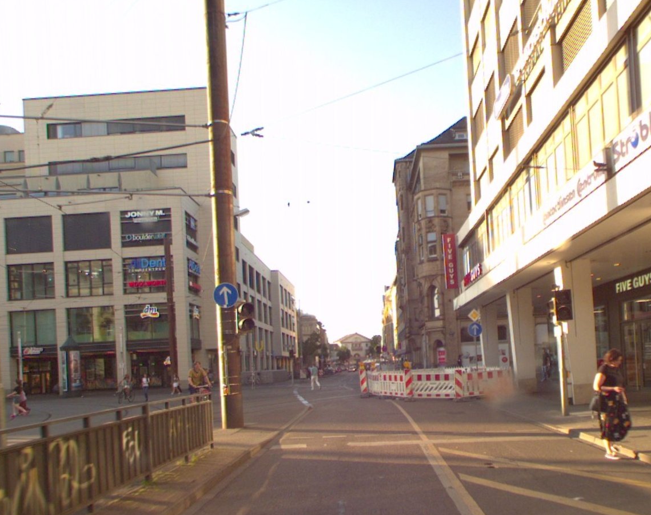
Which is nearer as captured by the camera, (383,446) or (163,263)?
(383,446)

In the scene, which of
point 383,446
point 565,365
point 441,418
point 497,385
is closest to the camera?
point 383,446

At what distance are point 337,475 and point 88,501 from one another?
126 inches

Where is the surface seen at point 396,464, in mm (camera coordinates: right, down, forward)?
(1041, 3013, 7784)

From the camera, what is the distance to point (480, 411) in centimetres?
1552

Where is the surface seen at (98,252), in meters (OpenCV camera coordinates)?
(-21.08, -0.18, 53.95)

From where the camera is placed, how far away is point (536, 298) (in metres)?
26.0

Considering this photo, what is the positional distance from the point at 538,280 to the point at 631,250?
15.9ft

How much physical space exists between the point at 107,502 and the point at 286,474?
248 centimetres

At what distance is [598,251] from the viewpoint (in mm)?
14704

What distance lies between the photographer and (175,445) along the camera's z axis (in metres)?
7.59

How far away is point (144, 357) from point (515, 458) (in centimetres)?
6188

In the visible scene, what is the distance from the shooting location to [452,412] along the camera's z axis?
1563 cm

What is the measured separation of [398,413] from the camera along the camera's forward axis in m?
15.7

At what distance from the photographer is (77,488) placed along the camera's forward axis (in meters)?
5.09

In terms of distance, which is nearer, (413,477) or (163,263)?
(413,477)

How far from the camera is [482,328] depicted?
23.0 m

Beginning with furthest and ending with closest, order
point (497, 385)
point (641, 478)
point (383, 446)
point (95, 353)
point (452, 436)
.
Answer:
point (95, 353)
point (497, 385)
point (452, 436)
point (383, 446)
point (641, 478)

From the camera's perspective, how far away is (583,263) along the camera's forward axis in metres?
15.8

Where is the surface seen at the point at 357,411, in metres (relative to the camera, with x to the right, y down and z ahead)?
(0.99, 4.76, 16.82)

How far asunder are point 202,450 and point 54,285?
165 feet

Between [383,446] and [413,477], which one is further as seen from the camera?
[383,446]

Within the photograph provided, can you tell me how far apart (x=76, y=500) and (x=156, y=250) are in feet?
166
